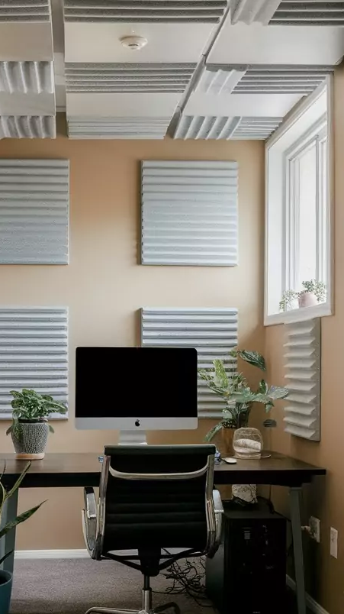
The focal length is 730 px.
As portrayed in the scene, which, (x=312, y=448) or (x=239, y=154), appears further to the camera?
(x=239, y=154)

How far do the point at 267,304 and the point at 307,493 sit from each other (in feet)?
4.56

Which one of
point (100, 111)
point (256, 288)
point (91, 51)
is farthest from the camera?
point (256, 288)

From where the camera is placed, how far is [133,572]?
437 cm

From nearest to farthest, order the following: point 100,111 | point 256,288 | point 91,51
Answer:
point 91,51
point 100,111
point 256,288

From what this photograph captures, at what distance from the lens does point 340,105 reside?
3659mm

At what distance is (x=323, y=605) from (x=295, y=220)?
236 cm

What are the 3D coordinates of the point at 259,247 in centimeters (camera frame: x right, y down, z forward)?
(59, -39, 496)

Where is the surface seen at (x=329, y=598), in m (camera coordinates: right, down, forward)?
(0.78, 1.43, 3.53)

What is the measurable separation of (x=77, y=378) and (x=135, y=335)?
40.5 inches

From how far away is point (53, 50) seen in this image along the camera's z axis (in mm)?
3705

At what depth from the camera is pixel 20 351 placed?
4703mm

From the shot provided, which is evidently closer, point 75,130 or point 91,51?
point 91,51

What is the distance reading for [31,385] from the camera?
471 centimetres

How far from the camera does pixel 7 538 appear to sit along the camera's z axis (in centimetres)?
369

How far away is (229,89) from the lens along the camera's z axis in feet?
12.9

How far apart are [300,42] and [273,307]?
6.16ft

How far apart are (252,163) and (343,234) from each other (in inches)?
62.5

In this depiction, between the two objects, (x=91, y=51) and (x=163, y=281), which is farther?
(x=163, y=281)

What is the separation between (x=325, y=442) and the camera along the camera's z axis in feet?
12.1

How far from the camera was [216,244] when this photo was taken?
16.0ft

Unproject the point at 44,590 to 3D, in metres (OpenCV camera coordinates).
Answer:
(-0.72, 1.60, 3.97)

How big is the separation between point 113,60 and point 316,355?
177 centimetres
